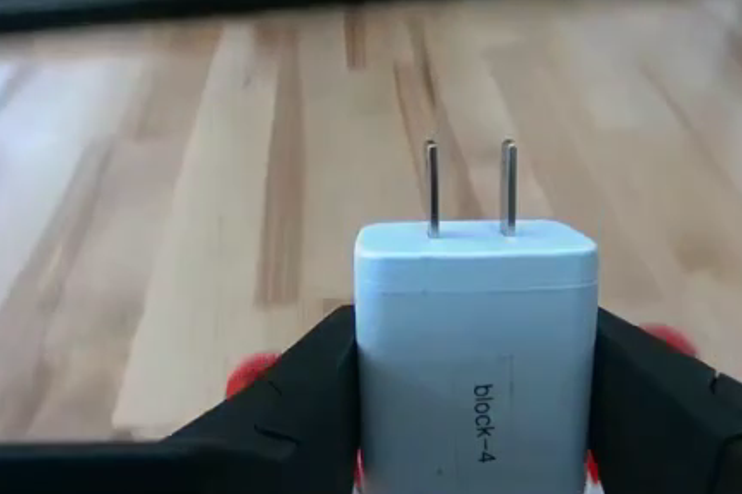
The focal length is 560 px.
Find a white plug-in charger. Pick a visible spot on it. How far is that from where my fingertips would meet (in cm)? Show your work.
Where the fingertips would meet: pixel (475, 325), depth ≈ 11.0 cm
White plug-in charger: pixel (474, 289), depth ≈ 8.0 cm
Forward = object depth − fingertip depth = 8.0 − 11.0 = -3.0 cm
Right of the fingertips ≈ -0.3 cm
Down from the fingertips ≈ -1.0 cm
Straight-line distance = √(forward² + right² + down²) = √((-3.0)² + (-0.3)² + (-1.0)²) = 3.2 cm
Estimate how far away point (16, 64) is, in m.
0.363
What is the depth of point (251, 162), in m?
0.283
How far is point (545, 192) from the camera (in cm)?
25.9
